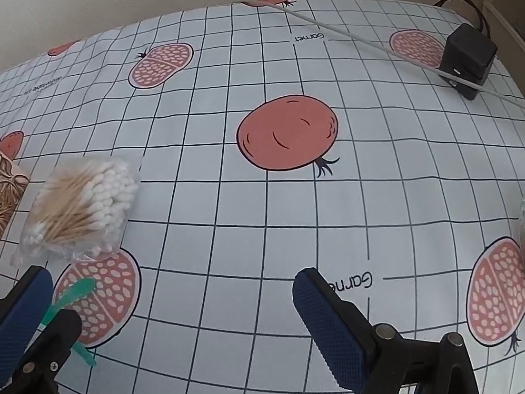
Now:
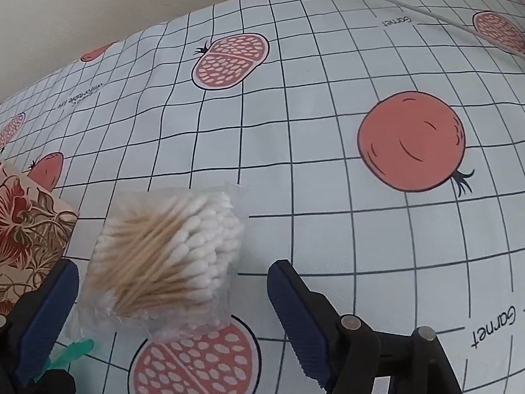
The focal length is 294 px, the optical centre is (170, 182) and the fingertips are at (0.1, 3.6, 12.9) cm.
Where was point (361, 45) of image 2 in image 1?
[267, 57]
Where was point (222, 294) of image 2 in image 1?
[113, 229]
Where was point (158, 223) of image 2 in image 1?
[77, 179]
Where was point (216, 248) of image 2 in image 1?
[112, 196]
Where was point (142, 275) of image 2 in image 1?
[62, 214]
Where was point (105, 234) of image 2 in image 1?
[44, 187]
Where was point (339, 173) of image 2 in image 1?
[216, 153]
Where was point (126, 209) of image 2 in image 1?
[61, 171]
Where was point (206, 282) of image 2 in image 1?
[101, 216]
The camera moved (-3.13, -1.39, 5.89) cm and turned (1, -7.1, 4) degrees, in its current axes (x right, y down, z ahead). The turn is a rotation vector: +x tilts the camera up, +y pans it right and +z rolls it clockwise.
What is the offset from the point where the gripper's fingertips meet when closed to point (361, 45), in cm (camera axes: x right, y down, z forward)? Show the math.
Match in image 1: (267, 57)
Lens distortion: too large to triangulate
Depth by eye: about 15.7 cm
Right of the camera: about 13.4 cm
Down from the camera: about -9.7 cm
From the fingertips = (right, down, depth) - fingertips = (13.4, -9.7, 15.7) - (0.1, 3.6, 12.9) = (13.3, -13.3, 2.8) cm
Between the fingers? no
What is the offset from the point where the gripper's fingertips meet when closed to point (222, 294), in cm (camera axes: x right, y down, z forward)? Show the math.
Match in image 1: (113, 229)
Lens distortion: small
With the camera's turn undone = (113, 229) rotated by (-1, 7.1, -4) degrees = (153, 236)
Shift in x = 153 - 222 = -69 px
Pixels from centre = 153 - 170 = -17 px
Depth = (focal length * move right - pixels from centre * move ahead) / shift = (294 * (-3.13) - (-17) * 5.89) / (-69) = (-920.22 - (-100.13)) / (-69) = -820.09 / (-69) = 11.9 cm
Right of the camera: about 2.2 cm
Down from the camera: about 4.8 cm
From the fingertips = (right, down, depth) - fingertips = (2.2, 4.8, 11.9) - (0.1, 3.6, 12.9) = (2.1, 1.2, -1.0) cm
Between the fingers? maybe
